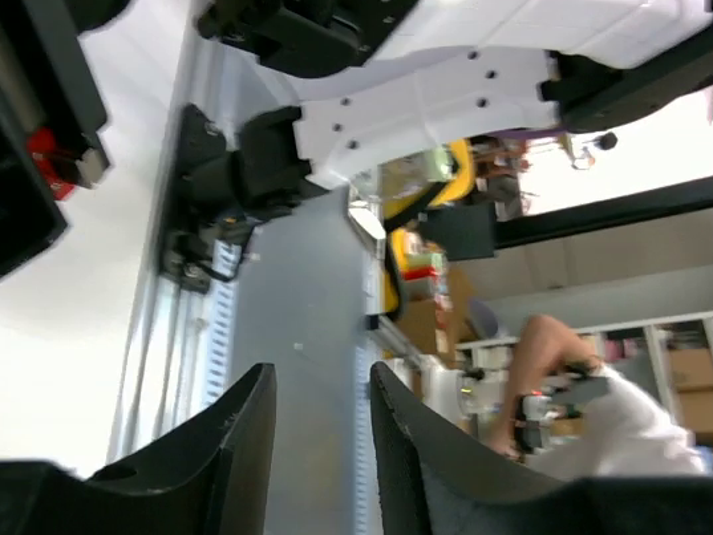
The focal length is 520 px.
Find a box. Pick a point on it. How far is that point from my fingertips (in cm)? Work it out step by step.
Where the fingertips would meet: at (318, 374), depth ≈ 14.9 cm
Box: at (693, 369), depth ≈ 385.9 cm
Ahead = object depth − fingertip depth = 385.9 − 14.9 = 371.0 cm
Right of the fingertips ≈ 285.0 cm
Down from the fingertips ≈ 44.9 cm
Straight-line distance = √(ahead² + right² + down²) = √(371.0² + 285.0² + 44.9²) = 470.0 cm
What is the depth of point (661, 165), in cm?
423.3
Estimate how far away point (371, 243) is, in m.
1.02
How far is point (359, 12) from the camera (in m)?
0.20
